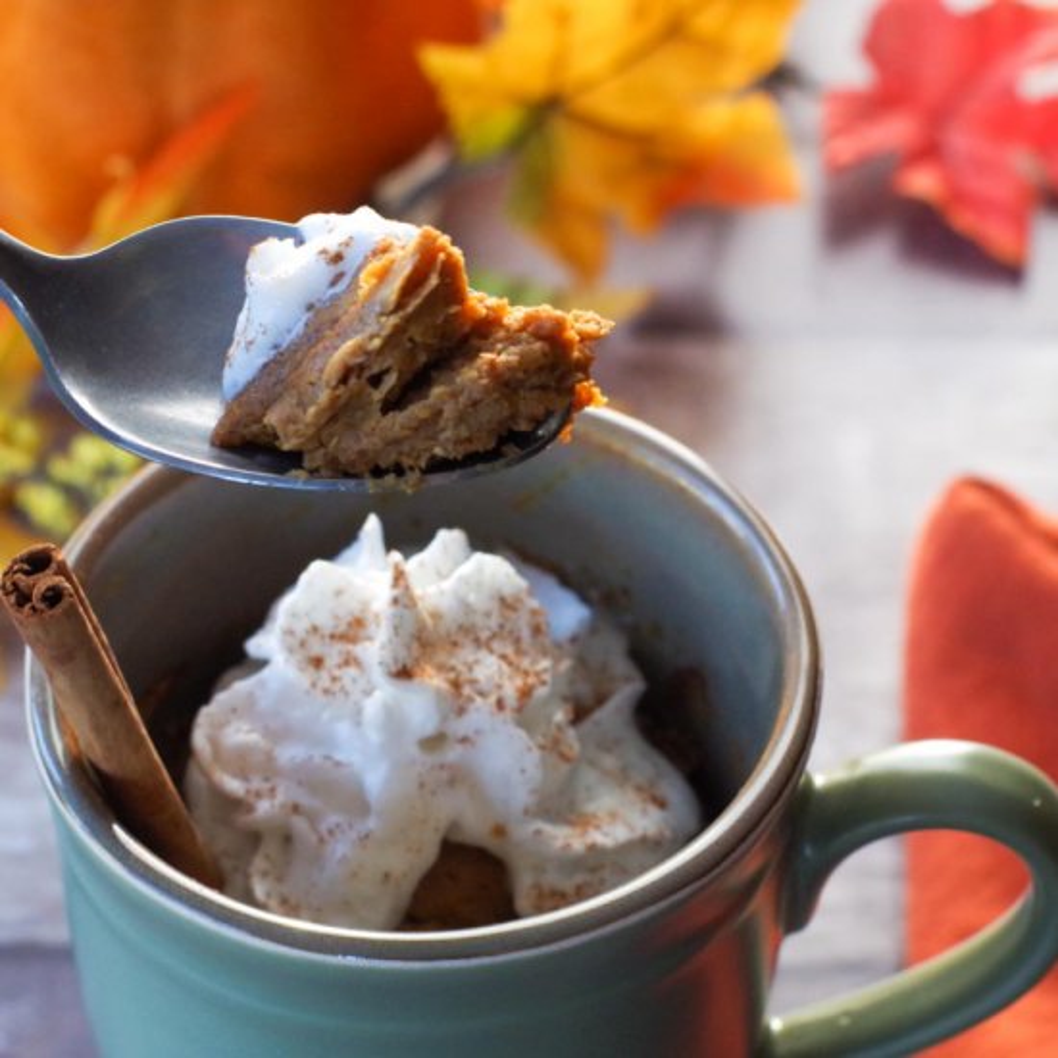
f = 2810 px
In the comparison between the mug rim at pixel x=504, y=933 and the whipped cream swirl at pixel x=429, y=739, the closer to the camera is the mug rim.
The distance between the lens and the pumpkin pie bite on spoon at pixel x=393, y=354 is 30 cm.
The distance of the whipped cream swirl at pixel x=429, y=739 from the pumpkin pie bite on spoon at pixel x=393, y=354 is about 6 cm.
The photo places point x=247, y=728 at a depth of 34 cm.
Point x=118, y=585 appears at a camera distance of 33 cm.
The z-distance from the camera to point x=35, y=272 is 32 cm.
